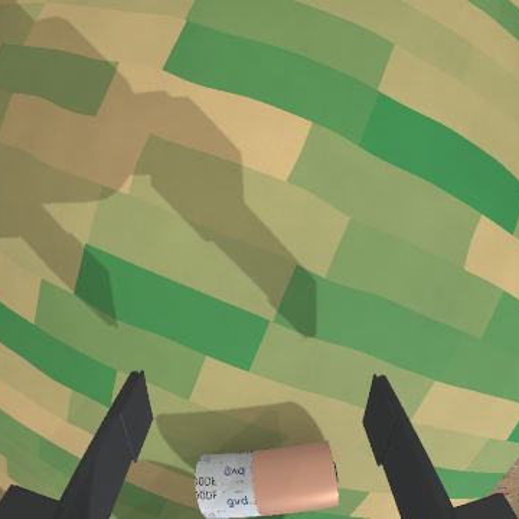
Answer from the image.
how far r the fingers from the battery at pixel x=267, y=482 Approx. 46 mm
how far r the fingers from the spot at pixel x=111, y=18 Approx. 175 mm
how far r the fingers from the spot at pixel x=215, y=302 Approx. 45 mm
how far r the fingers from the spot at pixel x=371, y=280 Approx. 66 mm
